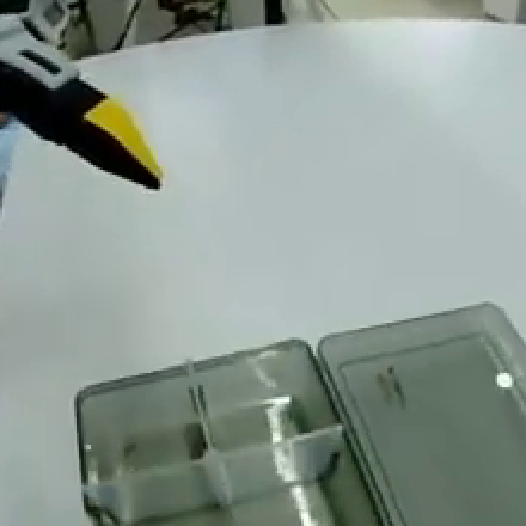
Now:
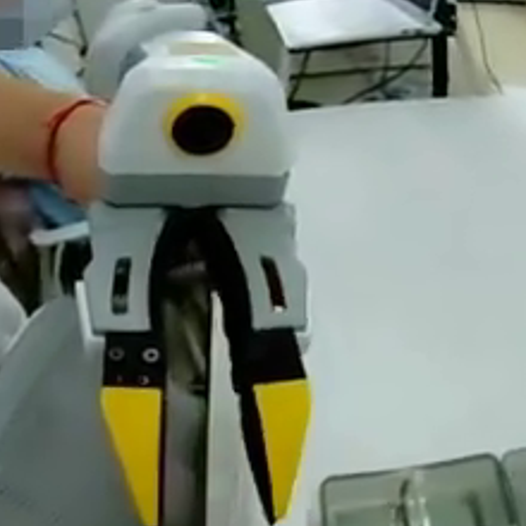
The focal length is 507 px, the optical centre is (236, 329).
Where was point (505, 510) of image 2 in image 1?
[330, 407]
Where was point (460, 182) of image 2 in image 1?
[277, 91]
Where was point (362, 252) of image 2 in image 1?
[159, 162]
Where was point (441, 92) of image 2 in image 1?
[272, 23]
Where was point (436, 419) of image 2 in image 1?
[240, 319]
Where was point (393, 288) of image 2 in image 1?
[191, 191]
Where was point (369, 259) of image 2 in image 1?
[166, 168]
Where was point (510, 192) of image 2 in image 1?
[334, 95]
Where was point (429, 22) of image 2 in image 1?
out of view
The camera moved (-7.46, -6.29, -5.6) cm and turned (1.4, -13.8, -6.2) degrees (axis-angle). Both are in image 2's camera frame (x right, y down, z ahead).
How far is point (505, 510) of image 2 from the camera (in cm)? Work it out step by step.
In image 1: (330, 407)
Lens distortion: too large to triangulate
Depth: about 26.8 cm
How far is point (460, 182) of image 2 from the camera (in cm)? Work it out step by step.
In image 1: (277, 91)
Lens distortion: too large to triangulate
Depth: about 55.3 cm
